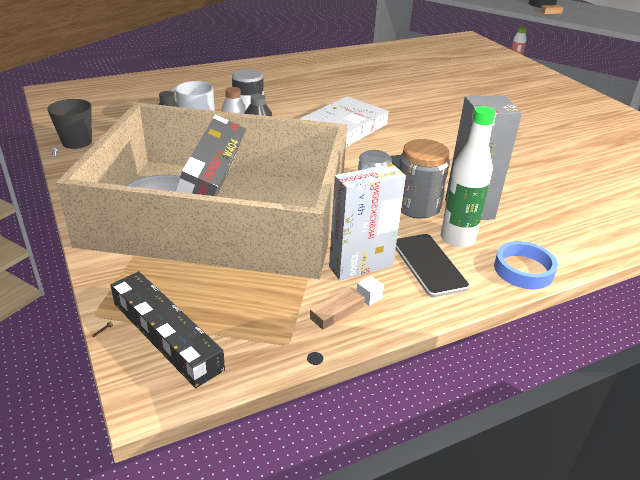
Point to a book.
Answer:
(352, 115)

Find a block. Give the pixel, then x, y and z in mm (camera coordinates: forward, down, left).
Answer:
(337, 308), at (852, 96, -25)

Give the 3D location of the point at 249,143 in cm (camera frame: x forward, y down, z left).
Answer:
(113.7, -18.1, 13.2)

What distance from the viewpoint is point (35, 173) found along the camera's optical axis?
8.776ft

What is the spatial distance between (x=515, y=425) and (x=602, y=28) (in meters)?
1.59

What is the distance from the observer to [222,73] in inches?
62.85

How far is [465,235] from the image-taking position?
998mm

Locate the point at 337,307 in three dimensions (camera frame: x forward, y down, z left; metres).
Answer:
(0.854, 0.095, -0.025)

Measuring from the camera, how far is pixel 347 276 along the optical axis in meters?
0.93

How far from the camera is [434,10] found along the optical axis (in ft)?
16.55

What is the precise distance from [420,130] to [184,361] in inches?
32.99

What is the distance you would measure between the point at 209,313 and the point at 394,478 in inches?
16.34

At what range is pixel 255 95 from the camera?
1.21 meters

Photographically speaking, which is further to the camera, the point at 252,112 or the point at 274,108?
the point at 274,108

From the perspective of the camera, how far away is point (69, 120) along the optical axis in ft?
3.89

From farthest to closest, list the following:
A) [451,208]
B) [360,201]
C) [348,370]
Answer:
[451,208]
[360,201]
[348,370]

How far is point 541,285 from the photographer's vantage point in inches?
36.59

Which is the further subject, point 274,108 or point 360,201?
point 274,108

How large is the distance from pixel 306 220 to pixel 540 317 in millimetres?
1436
